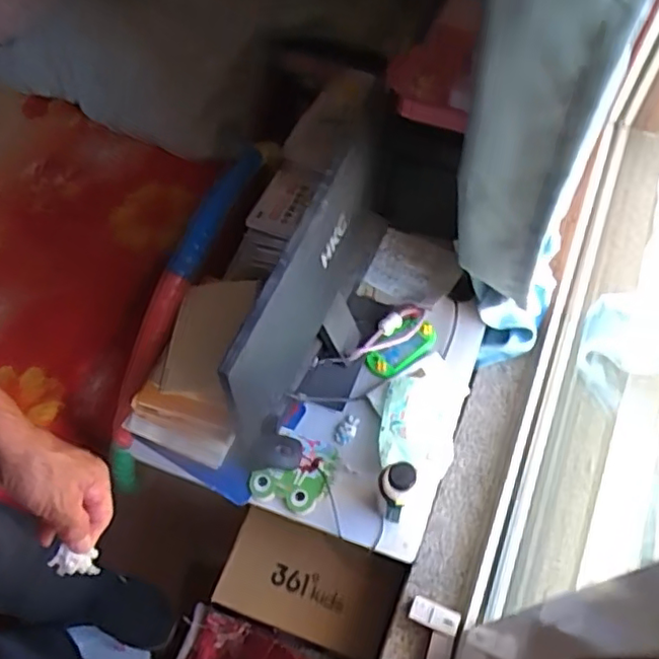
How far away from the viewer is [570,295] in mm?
1265

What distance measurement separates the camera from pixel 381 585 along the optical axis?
1078mm

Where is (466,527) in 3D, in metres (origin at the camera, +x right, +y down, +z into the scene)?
(0.227, 0.327, 1.027)

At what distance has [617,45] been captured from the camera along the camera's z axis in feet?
1.572

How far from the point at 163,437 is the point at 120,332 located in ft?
1.875

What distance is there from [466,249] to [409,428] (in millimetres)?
303

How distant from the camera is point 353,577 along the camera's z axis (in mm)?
1101

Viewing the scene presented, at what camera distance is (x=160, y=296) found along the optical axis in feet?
3.498

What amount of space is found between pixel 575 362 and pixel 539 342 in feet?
0.234

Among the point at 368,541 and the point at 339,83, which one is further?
the point at 339,83

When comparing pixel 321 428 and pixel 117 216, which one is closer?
pixel 321 428

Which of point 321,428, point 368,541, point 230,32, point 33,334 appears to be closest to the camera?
point 368,541

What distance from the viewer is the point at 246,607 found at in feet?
3.649

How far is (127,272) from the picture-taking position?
161.0 centimetres

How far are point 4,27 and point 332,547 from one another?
1.832m

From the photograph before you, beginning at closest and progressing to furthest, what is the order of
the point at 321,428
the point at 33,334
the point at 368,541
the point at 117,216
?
the point at 368,541 < the point at 321,428 < the point at 33,334 < the point at 117,216

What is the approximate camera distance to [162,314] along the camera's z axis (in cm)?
106.0

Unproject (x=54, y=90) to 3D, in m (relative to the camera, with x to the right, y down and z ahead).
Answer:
(-0.852, -0.739, 1.925)

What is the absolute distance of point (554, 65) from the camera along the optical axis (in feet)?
1.752

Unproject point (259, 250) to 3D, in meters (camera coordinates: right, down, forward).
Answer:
(-0.143, -0.159, 1.262)

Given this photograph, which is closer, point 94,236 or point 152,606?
point 152,606

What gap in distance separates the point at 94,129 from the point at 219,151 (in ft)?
1.210

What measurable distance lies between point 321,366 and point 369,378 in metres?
0.090
